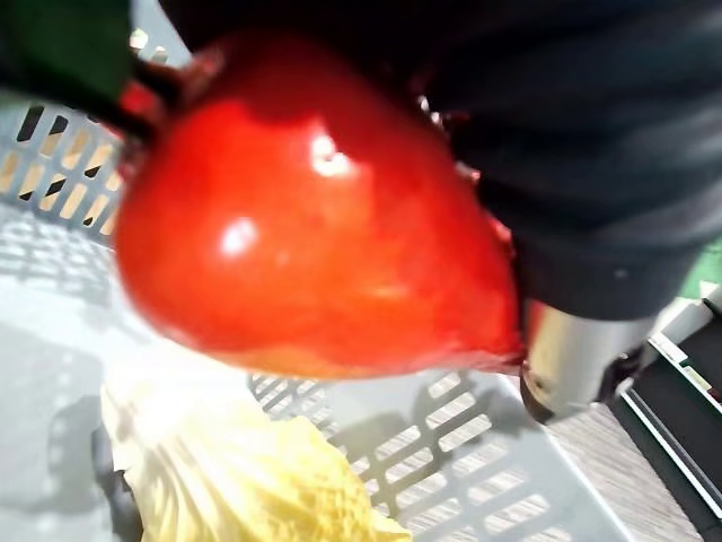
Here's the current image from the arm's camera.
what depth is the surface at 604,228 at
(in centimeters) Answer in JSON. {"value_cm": 5.5}
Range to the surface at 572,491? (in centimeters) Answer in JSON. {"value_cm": 15.9}
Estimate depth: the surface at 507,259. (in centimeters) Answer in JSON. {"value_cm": 7.7}
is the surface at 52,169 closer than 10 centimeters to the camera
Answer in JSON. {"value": false}
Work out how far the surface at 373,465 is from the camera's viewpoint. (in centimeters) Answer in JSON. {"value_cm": 22.4}
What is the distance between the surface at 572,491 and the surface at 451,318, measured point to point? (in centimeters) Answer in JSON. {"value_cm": 14.7}
